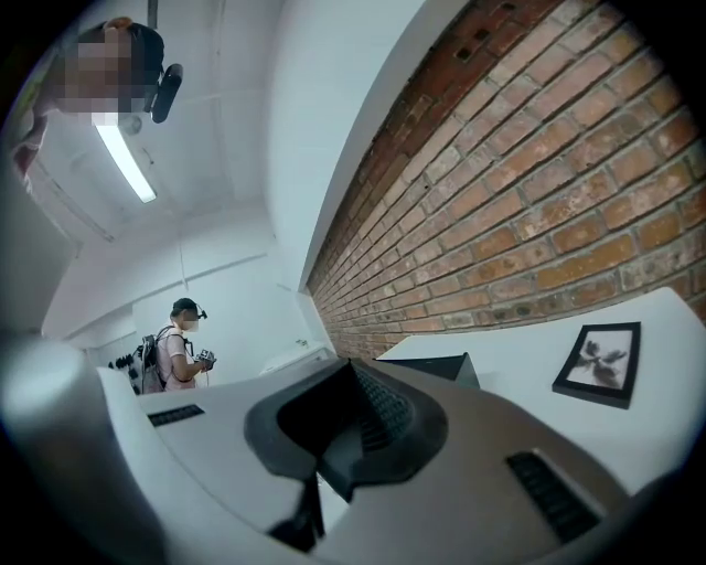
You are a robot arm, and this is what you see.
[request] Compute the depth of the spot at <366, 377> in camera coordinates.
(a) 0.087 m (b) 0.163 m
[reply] a
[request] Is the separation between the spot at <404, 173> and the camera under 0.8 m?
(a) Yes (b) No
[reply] a
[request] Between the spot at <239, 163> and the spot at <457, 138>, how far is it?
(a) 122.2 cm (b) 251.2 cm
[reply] b
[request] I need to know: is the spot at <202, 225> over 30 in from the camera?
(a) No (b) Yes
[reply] b
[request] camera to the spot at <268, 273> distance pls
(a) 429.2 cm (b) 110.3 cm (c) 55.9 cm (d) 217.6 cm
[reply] d
